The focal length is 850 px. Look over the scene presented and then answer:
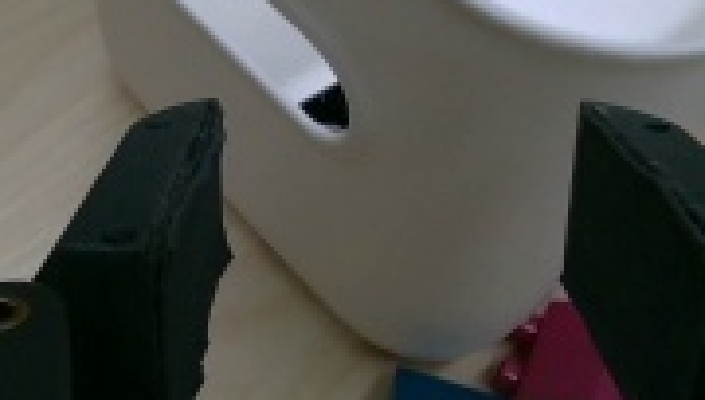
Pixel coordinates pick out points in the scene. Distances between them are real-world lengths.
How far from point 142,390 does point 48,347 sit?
14mm

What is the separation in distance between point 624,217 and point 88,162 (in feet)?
0.697

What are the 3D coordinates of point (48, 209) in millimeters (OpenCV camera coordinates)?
(-93, 3, 258)

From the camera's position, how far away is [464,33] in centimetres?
12.4

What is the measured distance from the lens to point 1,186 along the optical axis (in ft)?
0.855

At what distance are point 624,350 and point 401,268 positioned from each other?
4.26 inches

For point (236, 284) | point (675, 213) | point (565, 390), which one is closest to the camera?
point (675, 213)

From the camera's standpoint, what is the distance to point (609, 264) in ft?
0.305

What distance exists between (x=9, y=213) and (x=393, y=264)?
0.128 meters

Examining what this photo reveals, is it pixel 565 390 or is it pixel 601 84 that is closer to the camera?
pixel 601 84

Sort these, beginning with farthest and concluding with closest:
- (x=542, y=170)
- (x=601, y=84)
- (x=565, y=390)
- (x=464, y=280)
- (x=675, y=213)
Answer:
(x=565, y=390) → (x=464, y=280) → (x=542, y=170) → (x=601, y=84) → (x=675, y=213)

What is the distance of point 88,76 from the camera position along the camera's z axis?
11.27 inches

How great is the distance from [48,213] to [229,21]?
0.093 m

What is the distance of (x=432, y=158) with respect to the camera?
15.6 cm

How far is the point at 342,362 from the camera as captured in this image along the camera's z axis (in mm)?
247

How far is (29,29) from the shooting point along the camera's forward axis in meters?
0.293

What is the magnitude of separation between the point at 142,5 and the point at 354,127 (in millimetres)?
82

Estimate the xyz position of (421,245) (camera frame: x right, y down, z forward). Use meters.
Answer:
(0.014, 0.009, 0.184)

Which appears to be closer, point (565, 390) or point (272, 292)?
point (565, 390)

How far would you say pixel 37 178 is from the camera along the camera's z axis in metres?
0.263

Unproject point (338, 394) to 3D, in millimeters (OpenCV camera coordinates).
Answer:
(-4, 53, 242)

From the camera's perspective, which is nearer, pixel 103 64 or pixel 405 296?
pixel 405 296

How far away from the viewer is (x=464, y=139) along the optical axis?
0.145m
